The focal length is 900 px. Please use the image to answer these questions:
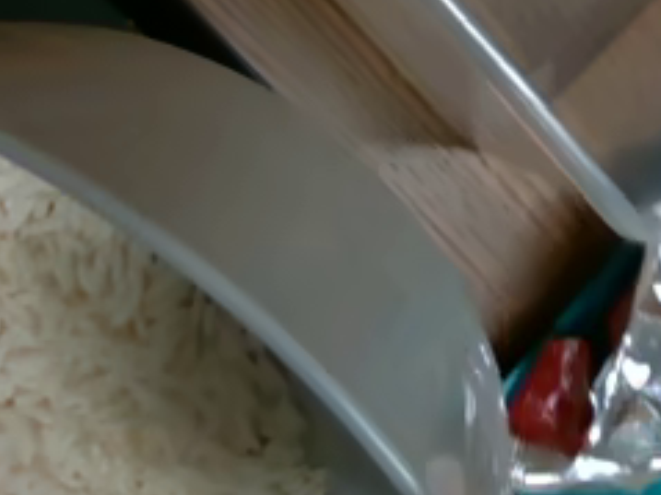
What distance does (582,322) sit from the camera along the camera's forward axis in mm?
271

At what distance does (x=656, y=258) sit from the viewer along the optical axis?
25.3 centimetres

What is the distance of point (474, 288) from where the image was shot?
0.915ft

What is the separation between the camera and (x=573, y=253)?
0.285 meters

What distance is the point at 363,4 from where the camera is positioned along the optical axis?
0.255 metres

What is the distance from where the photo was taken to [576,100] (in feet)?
0.902

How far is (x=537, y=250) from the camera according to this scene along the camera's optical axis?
0.924 ft

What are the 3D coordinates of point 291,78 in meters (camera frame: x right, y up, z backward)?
(-0.010, 0.047, -0.257)

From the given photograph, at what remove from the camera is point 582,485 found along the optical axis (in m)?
0.258

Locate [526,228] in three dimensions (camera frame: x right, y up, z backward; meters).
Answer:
(0.062, 0.006, -0.280)

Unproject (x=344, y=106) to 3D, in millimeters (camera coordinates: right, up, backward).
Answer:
(5, 40, -261)

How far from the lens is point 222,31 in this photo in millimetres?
251
